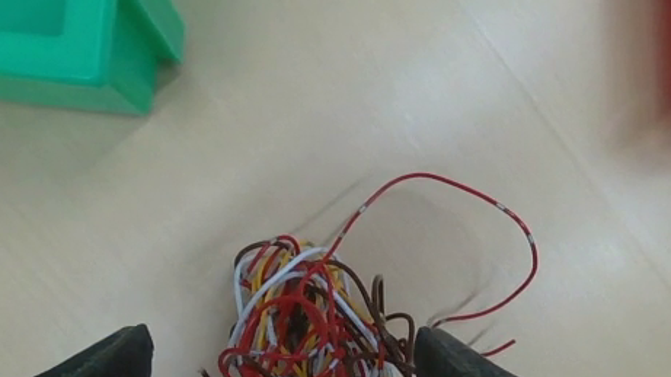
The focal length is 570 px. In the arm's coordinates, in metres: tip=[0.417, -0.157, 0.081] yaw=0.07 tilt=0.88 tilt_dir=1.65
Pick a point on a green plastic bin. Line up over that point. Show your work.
Green plastic bin: at (48, 12)
Spot straight below the gripper: (286, 325)
Gap right in the picture ≈ -0.086 m
Gap up in the picture ≈ 0.111 m
Picture right, in the arm's axes = (cos(yaw), sin(yaw)) = (cos(0.07), sin(0.07)) = (0.998, 0.070)
Picture up, in the arm's axes = (-sin(yaw), cos(yaw)) = (-0.070, 0.998)
Move = gap right * picture right + gap up * picture up = -0.086 * (0.998, 0.070) + 0.111 * (-0.070, 0.998) = (-0.094, 0.105) m
Goal = tip + move = (0.417, -0.157) + (-0.094, 0.105) = (0.323, -0.052) m
Distance to move = sqrt((-0.094)^2 + 0.105^2) = 0.141 m
Lined up to begin with (within 0.02 m)? 0.141 >= 0.02, so no
